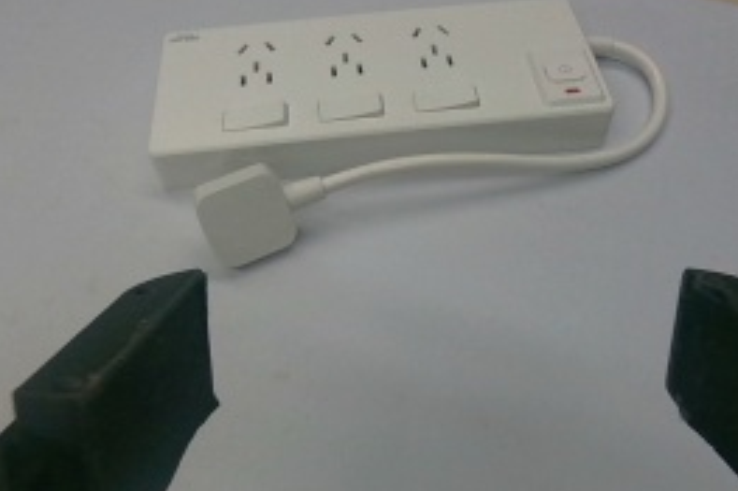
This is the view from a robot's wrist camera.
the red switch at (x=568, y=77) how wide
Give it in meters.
Looks like 0.030 meters.
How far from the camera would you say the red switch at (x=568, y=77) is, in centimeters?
The red switch at (x=568, y=77) sits about 28.4 centimeters away.
